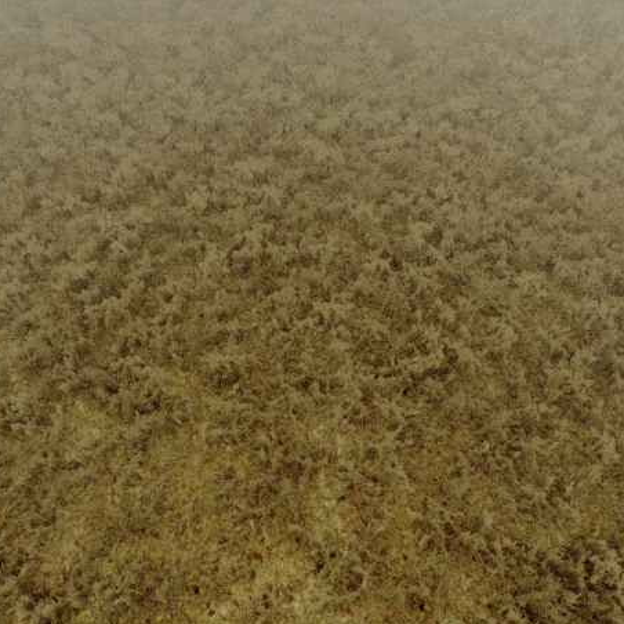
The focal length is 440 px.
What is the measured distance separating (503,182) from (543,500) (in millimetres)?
6386

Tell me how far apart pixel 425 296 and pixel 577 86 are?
903 cm

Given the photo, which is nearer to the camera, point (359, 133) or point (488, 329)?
point (488, 329)

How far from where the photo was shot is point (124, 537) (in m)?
5.64

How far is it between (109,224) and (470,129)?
8.76m

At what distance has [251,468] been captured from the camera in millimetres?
5656

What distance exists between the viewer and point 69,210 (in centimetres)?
842

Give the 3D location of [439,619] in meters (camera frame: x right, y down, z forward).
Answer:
(1.35, 3.19, 5.04)

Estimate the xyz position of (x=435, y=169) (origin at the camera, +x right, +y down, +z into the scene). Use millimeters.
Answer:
(2656, -3099, 9174)

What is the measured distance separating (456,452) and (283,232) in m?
4.68

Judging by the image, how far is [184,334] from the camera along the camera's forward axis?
7.26 meters

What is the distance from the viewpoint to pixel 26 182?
9.30 m

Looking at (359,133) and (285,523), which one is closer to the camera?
(285,523)

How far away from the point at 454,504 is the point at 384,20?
14.9 m

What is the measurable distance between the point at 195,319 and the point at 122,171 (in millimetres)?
4304

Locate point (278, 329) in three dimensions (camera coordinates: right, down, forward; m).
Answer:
(-0.53, 0.23, 6.96)

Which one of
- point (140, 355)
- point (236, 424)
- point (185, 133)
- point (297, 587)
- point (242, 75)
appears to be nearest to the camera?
point (297, 587)

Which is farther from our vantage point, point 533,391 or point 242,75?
point 242,75

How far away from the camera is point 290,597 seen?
17.4 ft

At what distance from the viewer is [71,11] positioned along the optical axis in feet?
47.0

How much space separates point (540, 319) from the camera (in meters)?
7.43

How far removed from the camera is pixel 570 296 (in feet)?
23.8

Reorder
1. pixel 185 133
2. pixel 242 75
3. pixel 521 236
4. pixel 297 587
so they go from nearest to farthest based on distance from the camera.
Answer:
pixel 297 587 → pixel 521 236 → pixel 185 133 → pixel 242 75
